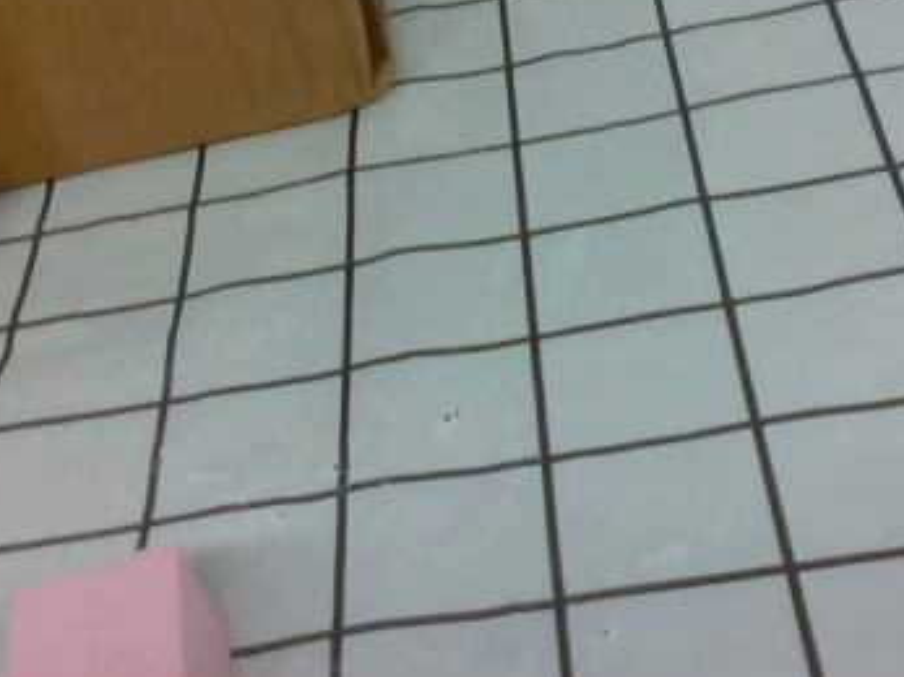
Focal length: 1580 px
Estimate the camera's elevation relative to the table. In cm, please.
30.3 centimeters.
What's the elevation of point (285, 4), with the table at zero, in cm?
5.4 centimeters.
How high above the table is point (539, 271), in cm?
0.0 centimeters.
